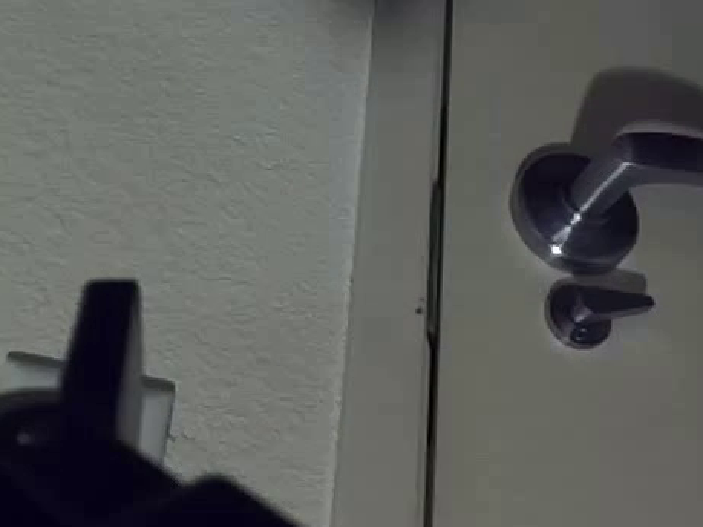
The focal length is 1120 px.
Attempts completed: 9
Operator: what is distance of the lever handle at [676, 161] to the camera
Report lengths in millimetres. Roughly is fine. Digits only.
Robot: 576
Operator: Please determine how far apart point [467, 126] and the lever handle at [676, 161] are. Report lengths in millimetres. Roughly is fine. Digits only.
Robot: 114
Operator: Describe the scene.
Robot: A dim view shows a textured, pale wall beside a closed door and its frame. The door has a metal lever with a smaller turn piece below it. Dark gripper parts are at the lower left, in front of a pale plate on the wall.
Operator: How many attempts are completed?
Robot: 9 attempts have been completed.
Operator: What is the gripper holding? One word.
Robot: Nothing
Operator: Quick check: how far is point [579, 348] from point [323, 157] in millimetres? Roughly is fine. Digits only.
Robot: 162
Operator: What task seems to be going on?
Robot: Possibly opening a door
